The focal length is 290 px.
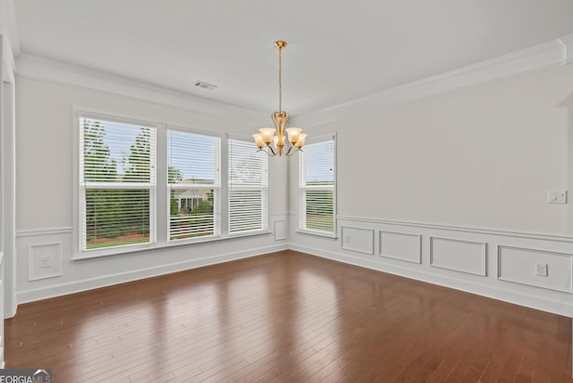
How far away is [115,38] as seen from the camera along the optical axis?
299 centimetres

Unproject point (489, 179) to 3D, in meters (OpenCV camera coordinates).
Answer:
(2.47, -0.14, 3.51)

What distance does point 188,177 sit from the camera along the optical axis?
479cm

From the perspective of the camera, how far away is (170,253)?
4.55m

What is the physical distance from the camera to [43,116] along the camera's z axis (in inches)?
137

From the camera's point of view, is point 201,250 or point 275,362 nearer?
point 275,362

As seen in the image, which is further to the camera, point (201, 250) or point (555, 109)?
point (201, 250)

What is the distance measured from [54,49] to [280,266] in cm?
411

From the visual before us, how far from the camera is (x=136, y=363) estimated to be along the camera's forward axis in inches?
87.5

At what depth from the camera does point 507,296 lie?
11.1 feet

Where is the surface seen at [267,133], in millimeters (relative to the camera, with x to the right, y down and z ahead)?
(-205, -644, 3242)

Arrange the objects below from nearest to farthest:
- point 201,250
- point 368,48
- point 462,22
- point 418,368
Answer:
1. point 418,368
2. point 462,22
3. point 368,48
4. point 201,250

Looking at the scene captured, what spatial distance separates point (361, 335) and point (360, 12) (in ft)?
9.34

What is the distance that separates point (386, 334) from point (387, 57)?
116 inches

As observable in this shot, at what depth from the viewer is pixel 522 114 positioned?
3.27 m

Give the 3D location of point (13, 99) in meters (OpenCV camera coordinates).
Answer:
(-2.76, -0.93, 2.98)

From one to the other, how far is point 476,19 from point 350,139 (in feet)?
8.54

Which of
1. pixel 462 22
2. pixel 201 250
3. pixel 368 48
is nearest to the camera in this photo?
pixel 462 22

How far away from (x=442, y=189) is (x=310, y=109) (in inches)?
107

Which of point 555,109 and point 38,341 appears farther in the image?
point 555,109

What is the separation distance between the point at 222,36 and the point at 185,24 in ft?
1.19

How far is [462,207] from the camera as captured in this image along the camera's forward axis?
12.3 feet

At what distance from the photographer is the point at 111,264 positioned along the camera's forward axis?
13.1 feet
